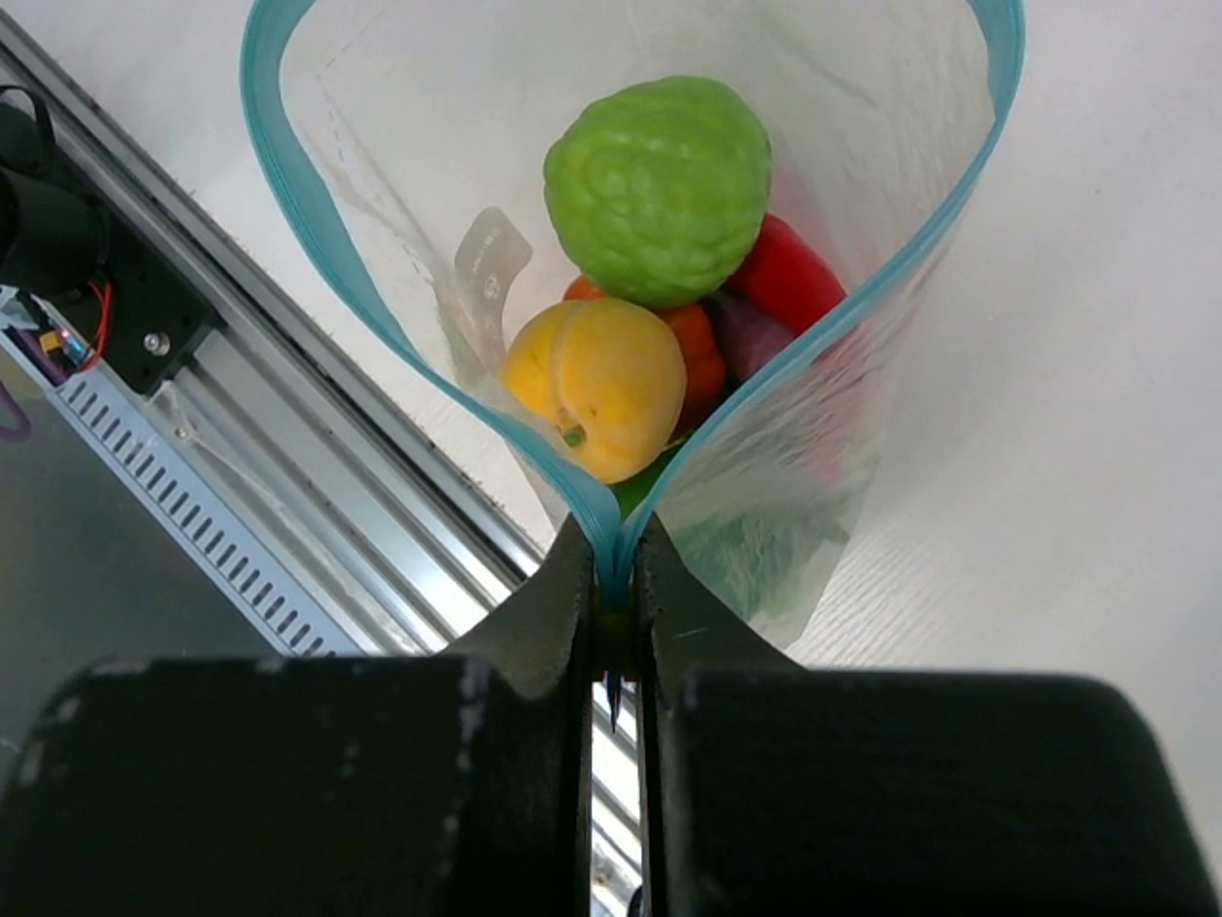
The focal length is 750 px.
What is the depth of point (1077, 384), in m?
0.36
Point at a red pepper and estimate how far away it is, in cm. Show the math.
Pixel: (783, 277)
Edge pixels: (765, 312), (809, 249)
Size in pixels = sqrt((809 - 765)**2 + (312 - 249)**2) = 77 px
True size ~ 2.8 cm
Distance = focal length * true size / size in pixels = 750 * 2.8 / 77 = 27.3 cm
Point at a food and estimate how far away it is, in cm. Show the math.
Pixel: (659, 176)
Edge pixels: (580, 268), (745, 104)
Size in pixels = sqrt((745 - 580)**2 + (268 - 104)**2) = 233 px
True size ~ 7.6 cm
Distance = focal length * true size / size in pixels = 750 * 7.6 / 233 = 24.5 cm
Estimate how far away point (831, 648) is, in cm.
38.0
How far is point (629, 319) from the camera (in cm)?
24.0
